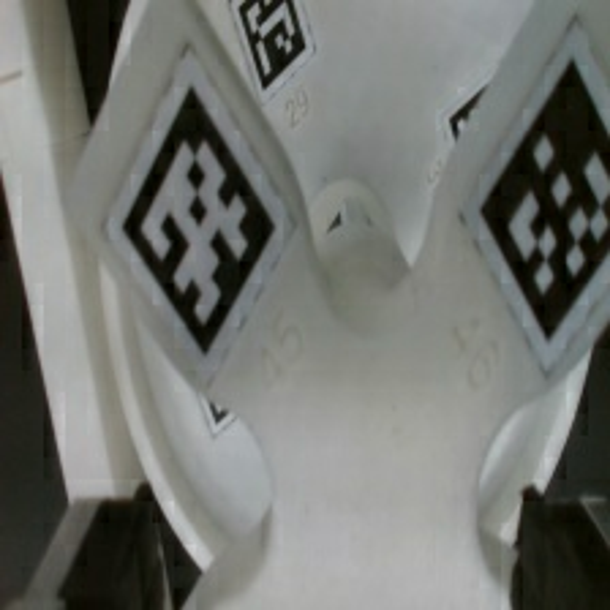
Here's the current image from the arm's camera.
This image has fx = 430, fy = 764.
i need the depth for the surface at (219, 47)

2.9 in

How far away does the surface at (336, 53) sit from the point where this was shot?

6.8 in

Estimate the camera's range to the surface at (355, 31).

6.8 in

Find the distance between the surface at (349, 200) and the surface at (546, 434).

4.1 in

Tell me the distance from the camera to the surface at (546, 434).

7.3 in

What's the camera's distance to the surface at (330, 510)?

3.4 in

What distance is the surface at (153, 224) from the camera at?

3.1 in

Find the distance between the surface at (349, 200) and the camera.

6.8 in

